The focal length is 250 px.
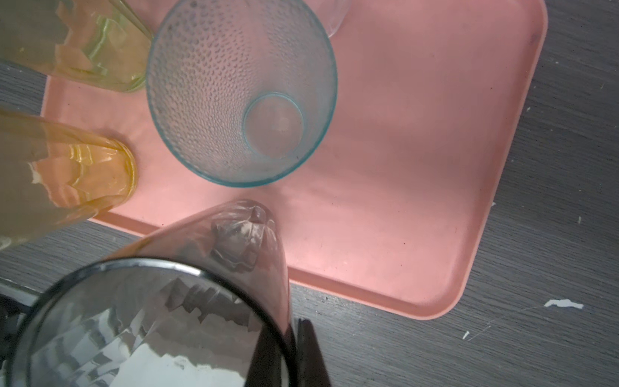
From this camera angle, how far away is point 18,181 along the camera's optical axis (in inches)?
4.72

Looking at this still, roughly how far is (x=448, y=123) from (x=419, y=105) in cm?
2.9

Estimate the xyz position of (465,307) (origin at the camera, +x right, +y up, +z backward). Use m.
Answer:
(0.141, -0.097, -0.235)

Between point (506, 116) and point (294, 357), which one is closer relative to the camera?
point (294, 357)

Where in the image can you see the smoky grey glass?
[173,273]

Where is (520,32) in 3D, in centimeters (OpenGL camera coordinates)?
(17.5, 12.5, -21.1)

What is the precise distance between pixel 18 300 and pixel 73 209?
0.168 meters

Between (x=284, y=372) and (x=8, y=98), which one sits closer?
(x=284, y=372)

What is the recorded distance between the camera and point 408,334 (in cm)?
23.6

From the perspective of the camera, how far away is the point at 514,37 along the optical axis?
21.2cm

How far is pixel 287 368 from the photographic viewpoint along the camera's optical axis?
0.228 ft

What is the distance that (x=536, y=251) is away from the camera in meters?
0.231

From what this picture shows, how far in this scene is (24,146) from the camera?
12.5 cm

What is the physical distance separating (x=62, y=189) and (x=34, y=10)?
0.088 metres

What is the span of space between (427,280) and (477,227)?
0.060 m

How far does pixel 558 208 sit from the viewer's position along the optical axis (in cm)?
22.8

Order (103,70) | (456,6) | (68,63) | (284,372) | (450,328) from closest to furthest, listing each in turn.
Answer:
(284,372)
(68,63)
(103,70)
(456,6)
(450,328)

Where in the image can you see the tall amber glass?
[53,163]

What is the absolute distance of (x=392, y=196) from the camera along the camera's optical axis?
8.78 inches
